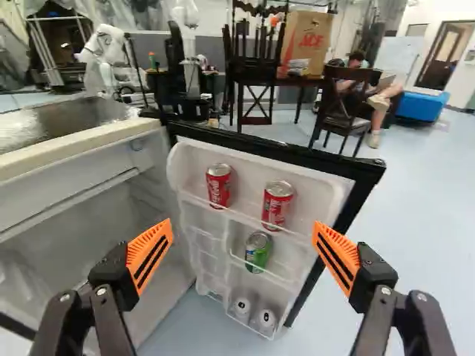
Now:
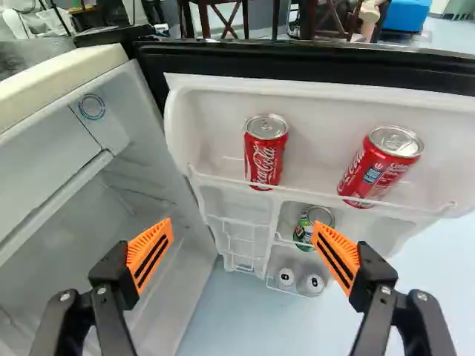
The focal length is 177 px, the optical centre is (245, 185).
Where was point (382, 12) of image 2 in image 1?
[395, 103]
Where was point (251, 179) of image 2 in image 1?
[210, 200]
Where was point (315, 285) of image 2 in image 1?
[266, 319]
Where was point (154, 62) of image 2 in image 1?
[173, 129]
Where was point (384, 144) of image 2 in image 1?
[271, 188]
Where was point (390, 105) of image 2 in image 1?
[279, 169]
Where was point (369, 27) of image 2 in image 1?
[380, 114]
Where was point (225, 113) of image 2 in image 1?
[203, 160]
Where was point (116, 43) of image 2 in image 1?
[157, 118]
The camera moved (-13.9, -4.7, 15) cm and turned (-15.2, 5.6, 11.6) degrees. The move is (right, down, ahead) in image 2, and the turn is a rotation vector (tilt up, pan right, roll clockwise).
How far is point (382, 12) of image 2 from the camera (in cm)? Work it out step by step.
In image 1: (395, 103)
Lens distortion: too large to triangulate
Estimated depth ~ 213.2 cm
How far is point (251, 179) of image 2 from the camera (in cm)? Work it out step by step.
In image 1: (210, 200)
Lens distortion: small
Corrected for the turn = (210, 200) rotated by (15.2, -5.6, -11.6) degrees = (190, 162)
Disparity in x = 190 - 251 = -61 px
Pixels from centre = 190 - 245 = -55 px
Depth = (focal length * move right - pixels from centre * move ahead) / disparity = (177 * (-13.9) - (-55) * 15) / (-61) = (-2460.3 - (-825)) / (-61) = -1635.3 / (-61) = 26.8 cm
